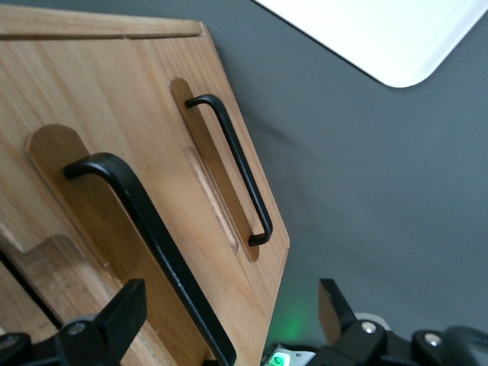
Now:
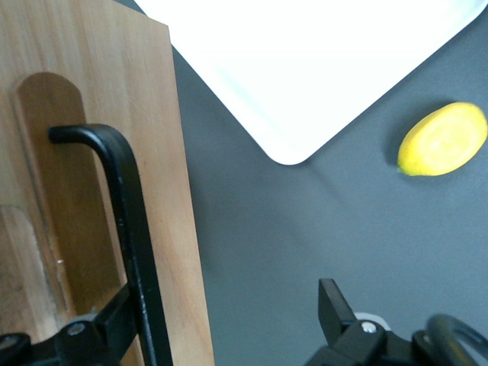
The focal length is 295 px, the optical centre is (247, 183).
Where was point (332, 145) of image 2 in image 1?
[458, 47]
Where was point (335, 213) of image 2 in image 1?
[470, 125]
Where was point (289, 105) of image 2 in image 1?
[398, 17]
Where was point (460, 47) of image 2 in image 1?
out of view
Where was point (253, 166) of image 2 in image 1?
[363, 101]
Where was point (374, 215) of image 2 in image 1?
out of view
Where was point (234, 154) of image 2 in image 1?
[338, 94]
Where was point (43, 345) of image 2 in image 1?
on the gripper
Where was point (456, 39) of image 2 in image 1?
out of view
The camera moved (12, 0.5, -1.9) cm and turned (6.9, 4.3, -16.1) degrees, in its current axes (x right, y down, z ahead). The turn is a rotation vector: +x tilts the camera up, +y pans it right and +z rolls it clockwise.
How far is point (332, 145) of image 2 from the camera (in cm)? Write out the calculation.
Match in image 1: (458, 47)
Lens distortion: small
Without the rotation = (458, 47) rotated by (-6.9, -4.3, 16.1) degrees = (442, 148)
Disparity in x = 442 - 332 = 110 px
Pixels from centre = 442 - 247 = 195 px
Depth = (focal length · move right - pixels from centre · move ahead) / disparity = (295 · 12 - 195 · (-1.9)) / 110 = (3540 - (-370.5)) / 110 = 3910.5 / 110 = 35.5 cm
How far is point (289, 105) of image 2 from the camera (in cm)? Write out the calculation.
Match in image 1: (398, 17)
Lens distortion: small
Without the rotation = (398, 17) rotated by (-6.9, -4.3, 16.1) degrees = (396, 106)
Disparity in x = 396 - 289 = 107 px
Pixels from centre = 396 - 247 = 149 px
Depth = (focal length · move right - pixels from centre · move ahead) / disparity = (295 · 12 - 149 · (-1.9)) / 107 = (3540 - (-283.1)) / 107 = 3823.1 / 107 = 35.7 cm
